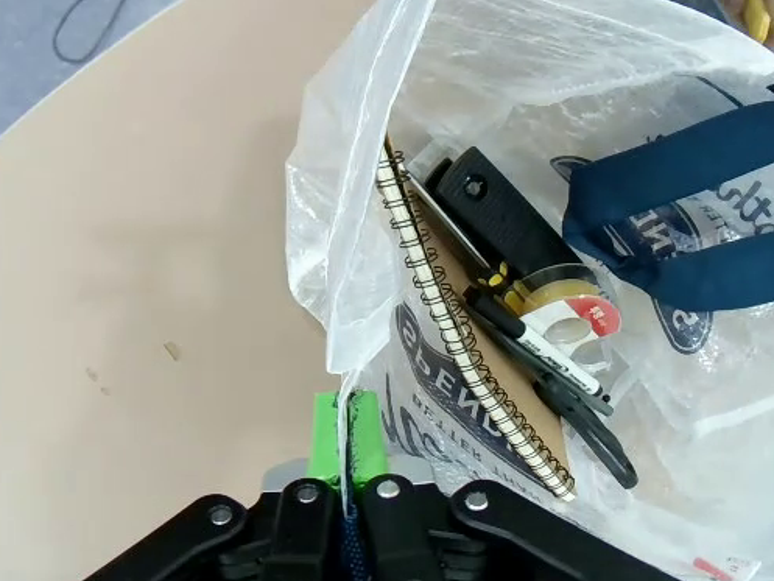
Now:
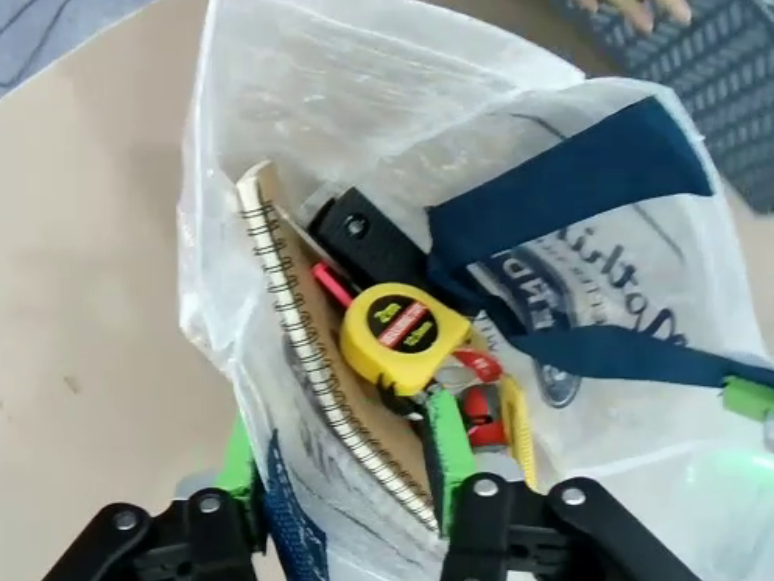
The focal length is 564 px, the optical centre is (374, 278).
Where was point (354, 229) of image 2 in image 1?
[472, 191]
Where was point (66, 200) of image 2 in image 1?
[160, 166]
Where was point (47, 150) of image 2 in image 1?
[138, 116]
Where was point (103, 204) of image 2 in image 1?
[200, 169]
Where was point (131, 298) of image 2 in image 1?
[231, 264]
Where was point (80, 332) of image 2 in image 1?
[177, 300]
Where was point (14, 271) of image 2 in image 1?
[107, 240]
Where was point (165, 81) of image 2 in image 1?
[260, 43]
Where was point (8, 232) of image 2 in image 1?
[99, 201]
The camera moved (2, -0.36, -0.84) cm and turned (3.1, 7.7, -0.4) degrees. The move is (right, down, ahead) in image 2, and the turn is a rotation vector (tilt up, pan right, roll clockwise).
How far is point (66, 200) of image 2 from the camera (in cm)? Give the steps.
Same point in image 1: (160, 166)
Lens distortion: too large to triangulate
Depth by eye: about 31.9 cm
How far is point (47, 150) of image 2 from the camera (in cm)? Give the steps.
Same point in image 1: (138, 116)
Lens distortion: too large to triangulate
Depth by eye: about 31.4 cm
